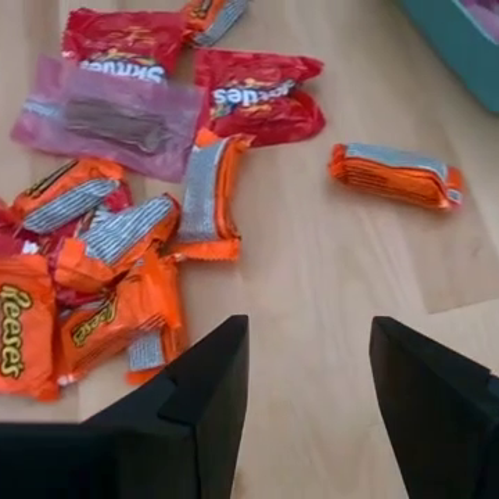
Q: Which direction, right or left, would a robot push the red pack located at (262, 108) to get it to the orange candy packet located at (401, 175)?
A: right
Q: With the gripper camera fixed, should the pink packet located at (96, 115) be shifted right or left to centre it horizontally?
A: right
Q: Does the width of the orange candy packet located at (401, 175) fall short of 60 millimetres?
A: yes
